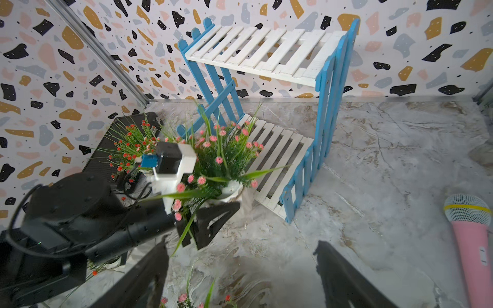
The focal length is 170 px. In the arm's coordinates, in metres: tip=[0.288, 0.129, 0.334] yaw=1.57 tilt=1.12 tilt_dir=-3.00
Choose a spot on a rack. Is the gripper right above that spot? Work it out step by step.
Rack: at (319, 71)
Where the gripper would land: (289, 279)
Error right in the picture ≈ 0.087 m
Error up in the picture ≈ 0.192 m
Picture right, in the arm's axes = (cos(yaw), sin(yaw)) = (cos(1.57), sin(1.57)) = (0.001, 1.000)
Picture up, in the arm's axes = (-sin(yaw), cos(yaw)) = (-1.000, 0.001)
Move = error right · picture right + error up · picture up = 0.087 · (0.001, 1.000) + 0.192 · (-1.000, 0.001) = (-0.192, 0.087) m
Target = tip + move = (0.288, 0.129) + (-0.192, 0.087) = (0.096, 0.216) m
Distance to move = √((-0.192)² + 0.087²) = 0.211 m
Lined up (within 0.02 m)? 0.211 ≥ 0.02, so no
